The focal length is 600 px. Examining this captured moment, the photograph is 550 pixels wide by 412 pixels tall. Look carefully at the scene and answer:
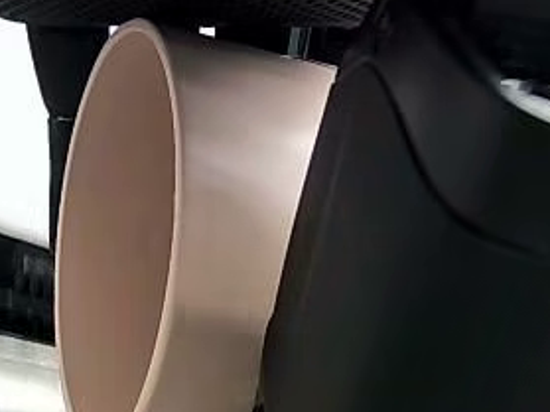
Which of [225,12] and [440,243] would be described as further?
[225,12]

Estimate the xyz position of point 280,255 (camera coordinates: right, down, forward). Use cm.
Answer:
(0.1, 0.7, 9.2)

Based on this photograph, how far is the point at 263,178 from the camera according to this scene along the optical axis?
0.302 feet

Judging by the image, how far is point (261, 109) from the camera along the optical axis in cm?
9.6

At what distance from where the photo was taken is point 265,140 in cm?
9.4

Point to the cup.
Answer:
(166, 231)

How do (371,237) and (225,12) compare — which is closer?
(371,237)

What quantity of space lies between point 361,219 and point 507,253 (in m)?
0.015

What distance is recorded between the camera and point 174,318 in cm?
8.8

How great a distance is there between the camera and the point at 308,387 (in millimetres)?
79

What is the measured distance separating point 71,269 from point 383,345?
93mm

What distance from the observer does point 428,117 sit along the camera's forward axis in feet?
0.195

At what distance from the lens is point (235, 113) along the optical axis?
0.093m

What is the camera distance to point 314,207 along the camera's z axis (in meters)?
0.076

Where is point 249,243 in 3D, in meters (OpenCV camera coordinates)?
(-0.004, 0.006, 0.090)

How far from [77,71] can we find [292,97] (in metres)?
0.054

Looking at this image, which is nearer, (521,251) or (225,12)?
(521,251)
